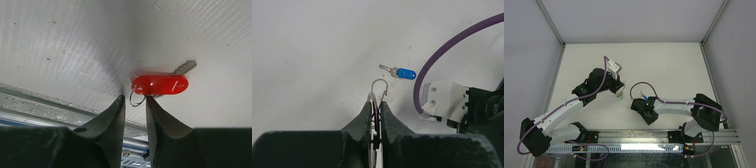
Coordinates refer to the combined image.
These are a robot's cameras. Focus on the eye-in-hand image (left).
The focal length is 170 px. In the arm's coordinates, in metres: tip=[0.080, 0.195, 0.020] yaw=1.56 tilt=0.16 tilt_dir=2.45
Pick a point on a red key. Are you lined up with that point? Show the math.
Red key: at (160, 85)
Spot straight below the gripper: (135, 95)
Error right in the image ≈ 0.020 m
Error up in the image ≈ 0.018 m
Image right, in the arm's axes = (cos(yaw), sin(yaw)) = (cos(1.56), sin(1.56)) = (0.011, 1.000)
Image up, in the arm's axes = (-sin(yaw), cos(yaw)) = (-1.000, 0.011)
Move = error right × image right + error up × image up = 0.020 × (0.011, 1.000) + 0.018 × (-1.000, 0.011) = (-0.018, 0.020) m
Target = tip + move = (0.080, 0.195) + (-0.018, 0.020) = (0.062, 0.215) m
Distance to move = √((-0.018)² + 0.020²) = 0.027 m
Lined up (within 0.02 m)? 0.027 ≥ 0.02, so no
